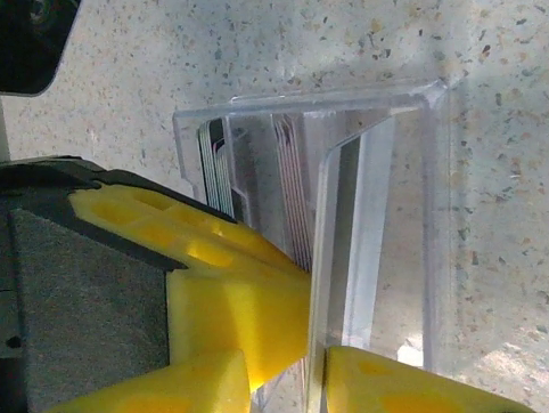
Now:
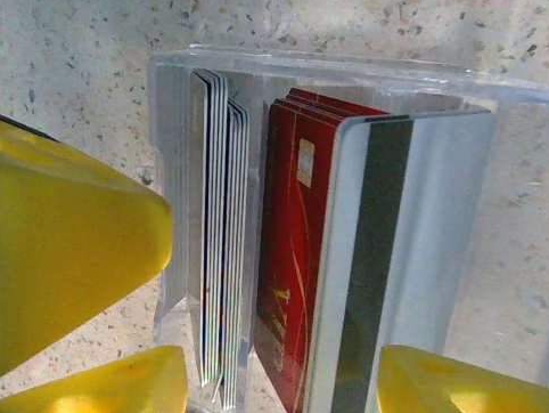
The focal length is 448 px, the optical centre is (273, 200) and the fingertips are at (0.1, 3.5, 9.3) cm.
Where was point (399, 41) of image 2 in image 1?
[374, 65]
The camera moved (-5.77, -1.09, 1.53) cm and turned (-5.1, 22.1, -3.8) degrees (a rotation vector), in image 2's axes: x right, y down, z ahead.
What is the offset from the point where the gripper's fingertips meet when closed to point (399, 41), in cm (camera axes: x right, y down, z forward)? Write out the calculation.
In image 1: (374, 65)
Lens distortion: small
With the camera's turn undone = (374, 65) rotated by (5.1, -22.1, 3.8) degrees = (210, 24)
Shift in x = 210 - 399 = -189 px
Pixels from centre = 210 - 273 = -63 px
Depth = (focal length · move right - pixels from centre · move ahead) / shift = (448 · (-5.77) - (-63) · 1.53) / (-189) = (-2584.96 - (-96.39)) / (-189) = -2488.57 / (-189) = 13.2 cm
Right of the camera = (x - centre x) · depth / focal length = (399 - 273) · 13.2 / 448 = 3.7 cm
Down from the camera = (y - centre y) · depth / focal length = (41 - 200) · 13.2 / 448 = -4.7 cm
Offset = (right, down, depth) - fingertips = (3.7, -4.7, 13.2) - (0.1, 3.5, 9.3) = (3.6, -8.2, 3.9) cm
Between the fingers? no
